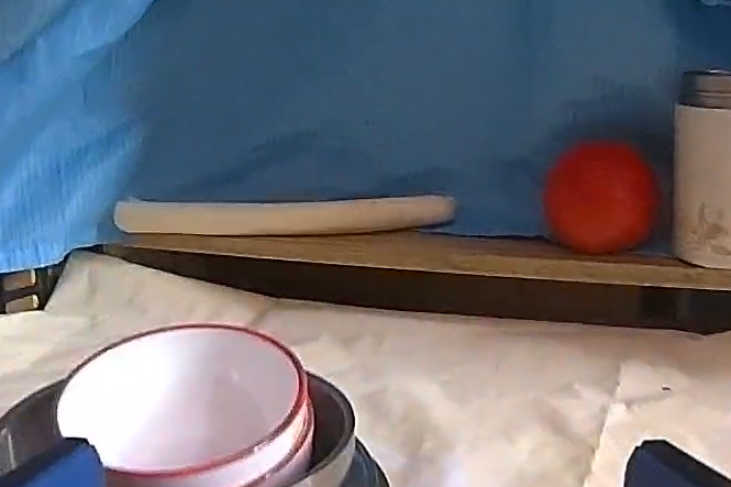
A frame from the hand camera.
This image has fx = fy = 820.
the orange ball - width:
7 centimeters.
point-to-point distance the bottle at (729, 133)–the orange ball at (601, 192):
9 centimeters.
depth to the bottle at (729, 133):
42 centimeters.
